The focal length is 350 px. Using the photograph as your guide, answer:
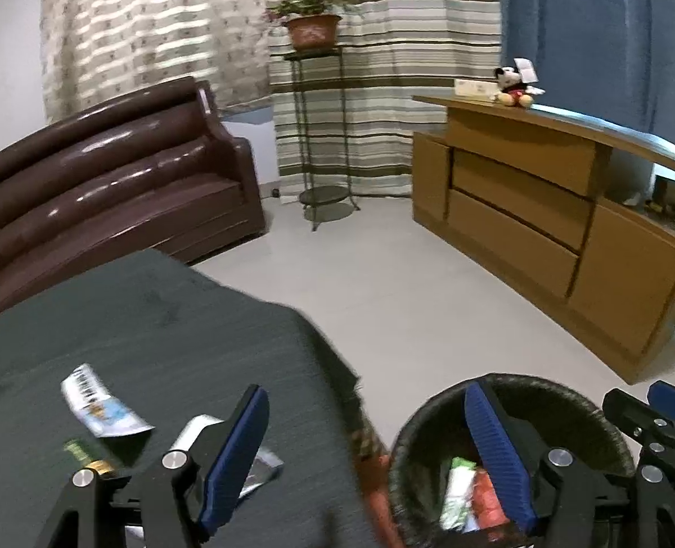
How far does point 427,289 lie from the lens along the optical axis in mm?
1266

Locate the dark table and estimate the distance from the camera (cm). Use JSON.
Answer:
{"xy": [147, 330], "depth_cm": 29.8}

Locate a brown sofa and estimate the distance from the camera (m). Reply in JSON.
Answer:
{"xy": [102, 188], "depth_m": 1.525}

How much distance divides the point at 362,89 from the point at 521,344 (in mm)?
1547

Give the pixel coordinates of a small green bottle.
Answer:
(85, 453)

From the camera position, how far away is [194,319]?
30.0 centimetres

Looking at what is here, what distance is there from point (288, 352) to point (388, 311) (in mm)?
966

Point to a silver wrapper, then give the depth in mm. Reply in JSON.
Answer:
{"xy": [260, 473], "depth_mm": 165}

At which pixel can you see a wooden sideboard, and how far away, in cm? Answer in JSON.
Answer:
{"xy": [547, 217], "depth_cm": 92.1}

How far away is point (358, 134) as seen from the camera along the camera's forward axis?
184.9 centimetres

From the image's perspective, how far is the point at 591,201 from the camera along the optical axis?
742 millimetres

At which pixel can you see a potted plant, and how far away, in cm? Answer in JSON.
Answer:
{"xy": [310, 31], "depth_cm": 131.6}

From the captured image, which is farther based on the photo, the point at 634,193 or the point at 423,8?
the point at 423,8

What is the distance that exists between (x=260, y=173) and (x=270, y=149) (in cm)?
17.6

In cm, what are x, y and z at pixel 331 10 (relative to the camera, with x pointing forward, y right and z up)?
(135.7, -6.4, 132.3)

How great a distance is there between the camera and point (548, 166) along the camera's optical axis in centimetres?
82.6

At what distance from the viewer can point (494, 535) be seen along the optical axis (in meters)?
0.232

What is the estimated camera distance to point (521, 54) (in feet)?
3.784

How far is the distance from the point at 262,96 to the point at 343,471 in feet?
7.201

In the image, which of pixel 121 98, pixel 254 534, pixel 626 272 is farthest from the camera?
pixel 121 98

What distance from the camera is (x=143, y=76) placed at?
1584 mm

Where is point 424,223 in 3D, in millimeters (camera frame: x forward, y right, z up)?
(1667, 426, 252)

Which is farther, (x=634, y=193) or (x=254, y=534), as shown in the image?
(x=634, y=193)
